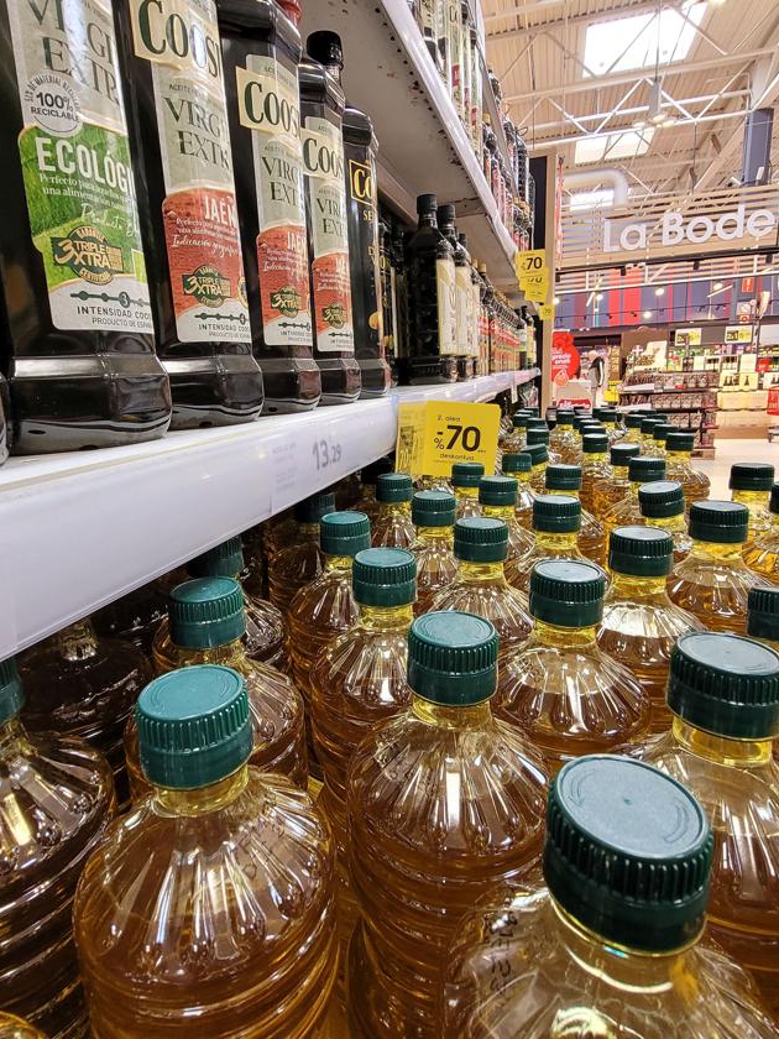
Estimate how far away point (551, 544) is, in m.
0.447
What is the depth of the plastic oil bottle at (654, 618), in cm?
36.9
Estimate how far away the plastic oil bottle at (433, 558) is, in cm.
46.4
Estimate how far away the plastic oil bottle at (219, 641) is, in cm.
31.3
